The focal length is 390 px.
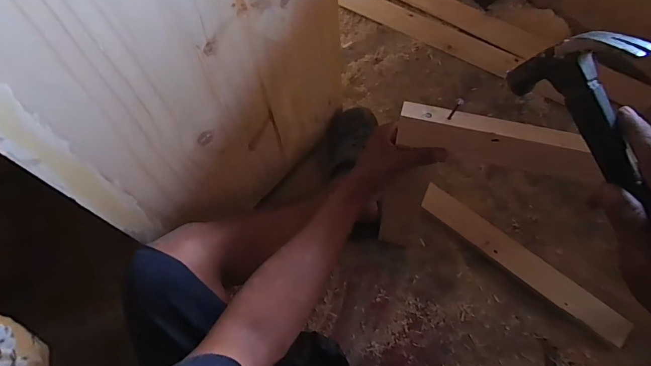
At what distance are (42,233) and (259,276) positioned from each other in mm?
546

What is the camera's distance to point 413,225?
2.643ft

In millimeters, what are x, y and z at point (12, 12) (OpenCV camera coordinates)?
(-249, -135, 311)

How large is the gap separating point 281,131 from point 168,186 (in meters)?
0.239

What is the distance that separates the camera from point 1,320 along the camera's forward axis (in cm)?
50.0

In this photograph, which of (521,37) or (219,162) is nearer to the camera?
(219,162)

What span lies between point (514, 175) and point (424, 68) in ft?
1.247

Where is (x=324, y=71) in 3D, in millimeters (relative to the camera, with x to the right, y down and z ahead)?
(-1, -212, 734)

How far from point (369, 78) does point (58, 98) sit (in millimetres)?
775

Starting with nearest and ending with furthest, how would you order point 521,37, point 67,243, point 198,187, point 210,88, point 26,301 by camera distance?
point 210,88, point 198,187, point 26,301, point 67,243, point 521,37

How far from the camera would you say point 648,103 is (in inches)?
35.11

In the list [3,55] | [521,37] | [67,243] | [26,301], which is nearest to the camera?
[3,55]

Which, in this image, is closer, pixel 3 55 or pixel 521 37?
pixel 3 55

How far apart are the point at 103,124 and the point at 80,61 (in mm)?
80

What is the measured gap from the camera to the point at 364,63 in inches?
41.02

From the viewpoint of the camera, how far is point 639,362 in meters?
0.666

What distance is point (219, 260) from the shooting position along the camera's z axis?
1.809 feet

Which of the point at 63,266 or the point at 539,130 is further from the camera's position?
the point at 63,266

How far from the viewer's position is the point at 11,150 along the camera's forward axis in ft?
1.229

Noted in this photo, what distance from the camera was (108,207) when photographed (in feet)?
1.673

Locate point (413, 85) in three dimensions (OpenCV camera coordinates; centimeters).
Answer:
(22.8, -25.3, 99.8)

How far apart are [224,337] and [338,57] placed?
21.46 inches

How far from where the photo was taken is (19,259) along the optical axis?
0.710 meters
